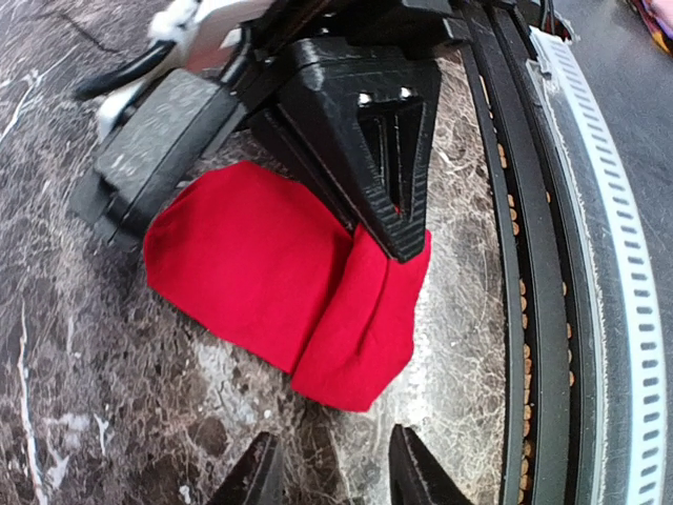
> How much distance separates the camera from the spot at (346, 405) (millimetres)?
120 millimetres from the camera.
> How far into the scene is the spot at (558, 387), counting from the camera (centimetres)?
Estimated at 14.5 centimetres.
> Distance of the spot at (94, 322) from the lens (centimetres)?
That's 14.2 centimetres.
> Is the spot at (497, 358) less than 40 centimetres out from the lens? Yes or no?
yes
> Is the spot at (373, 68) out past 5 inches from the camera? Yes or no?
no
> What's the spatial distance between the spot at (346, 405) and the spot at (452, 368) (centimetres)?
I get 5.5 centimetres.
